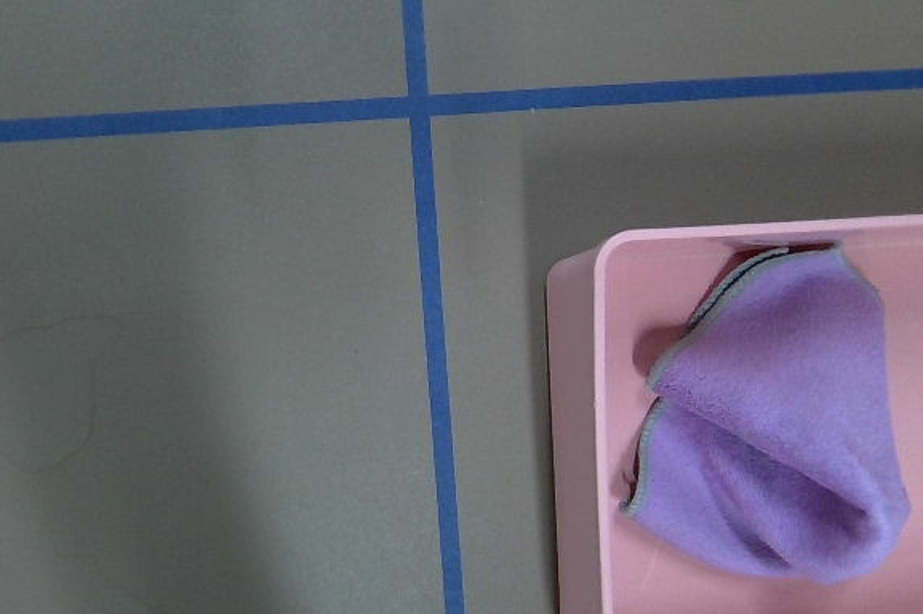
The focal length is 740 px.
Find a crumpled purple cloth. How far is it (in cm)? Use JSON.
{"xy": [770, 440], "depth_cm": 33.2}
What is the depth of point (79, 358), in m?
0.359
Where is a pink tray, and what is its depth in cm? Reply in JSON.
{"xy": [579, 490], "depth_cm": 32.5}
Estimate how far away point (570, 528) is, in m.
0.349
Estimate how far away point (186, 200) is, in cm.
35.6
